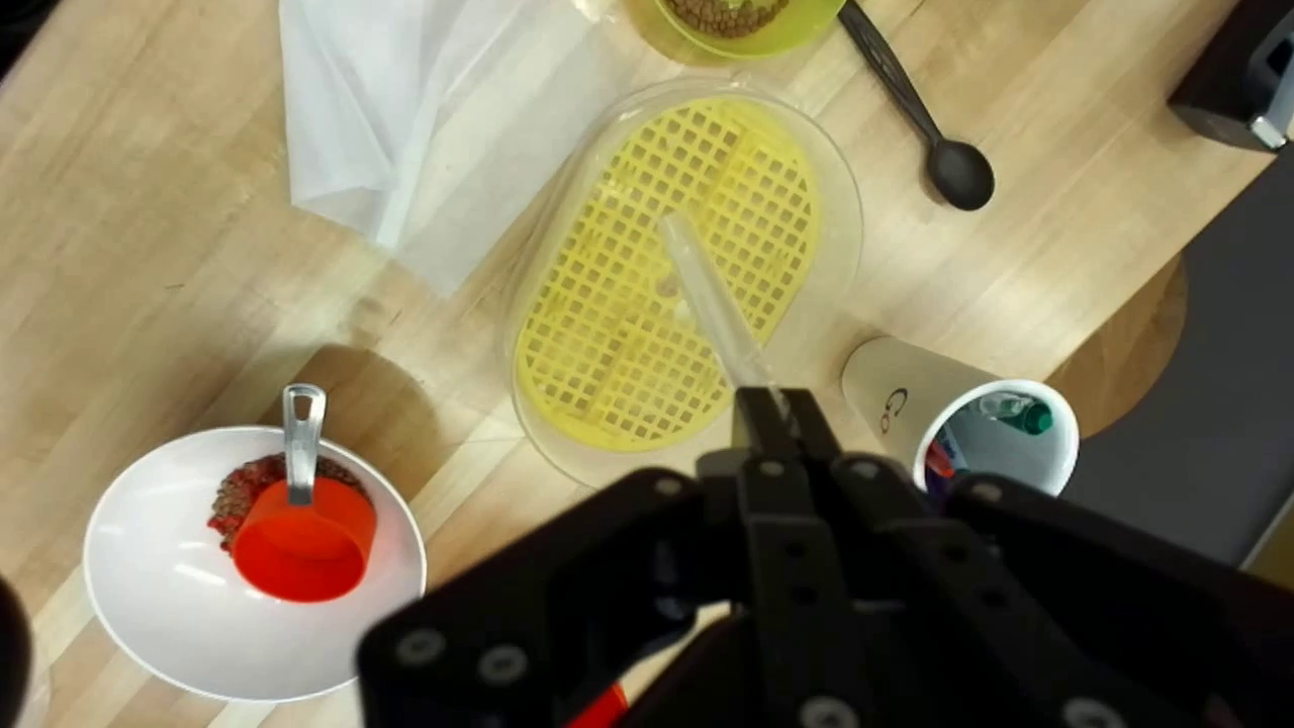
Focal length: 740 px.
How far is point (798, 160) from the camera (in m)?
0.437
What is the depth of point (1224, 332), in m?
1.139
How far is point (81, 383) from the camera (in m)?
0.435
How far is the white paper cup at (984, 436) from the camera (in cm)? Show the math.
Real size ≈ 13.7 cm
Edges: (845, 394), (1075, 464)
Size in pixels = √((1075 − 845)² + (464 − 394)²) = 240 px
Depth = focal length × real size / size in pixels = 740 × 13.7 / 240 = 42.2 cm
